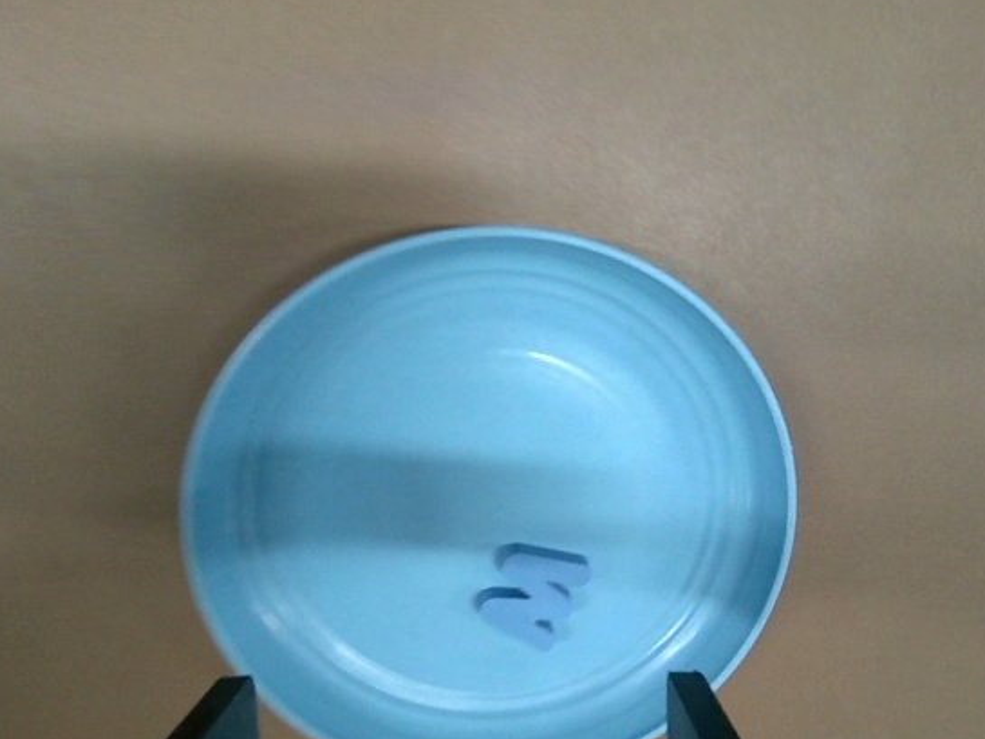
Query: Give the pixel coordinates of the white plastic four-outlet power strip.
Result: I can't spot any white plastic four-outlet power strip.
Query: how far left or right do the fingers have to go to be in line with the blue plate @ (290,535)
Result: 6.4 centimetres to the left to line up with the blue plate @ (290,535).
